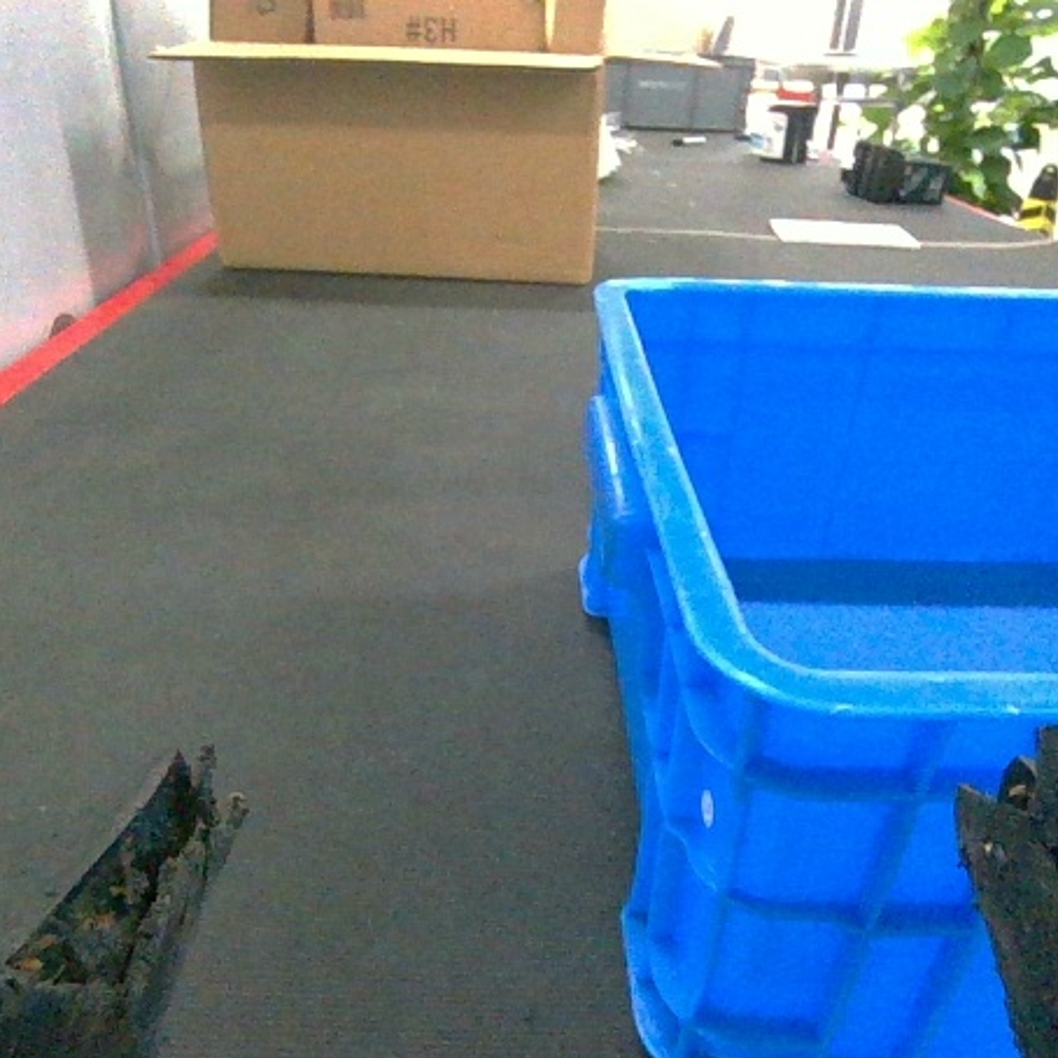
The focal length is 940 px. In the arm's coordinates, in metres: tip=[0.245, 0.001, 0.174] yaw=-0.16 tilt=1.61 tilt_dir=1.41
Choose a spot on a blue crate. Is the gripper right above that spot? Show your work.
Blue crate: at (924, 700)
Going straight down, the gripper lands: below the image
Error right in the image ≈ 0.077 m
Error up in the image ≈ 0.085 m
Image right, in the arm's axes = (cos(yaw), sin(yaw)) = (cos(-0.16), sin(-0.16)) = (0.987, -0.159)
Image up, in the arm's axes = (-sin(yaw), cos(yaw)) = (0.159, 0.987)
Move = error right · image right + error up · image up = 0.077 · (0.987, -0.159) + 0.085 · (0.159, 0.987) = (0.090, 0.072) m
Goal = tip + move = (0.245, 0.001) + (0.090, 0.072) = (0.335, 0.073) m
Distance to move = √(0.090² + 0.072²) = 0.115 m
Lined up (within 0.02 m)? 0.115 ≥ 0.02, so no
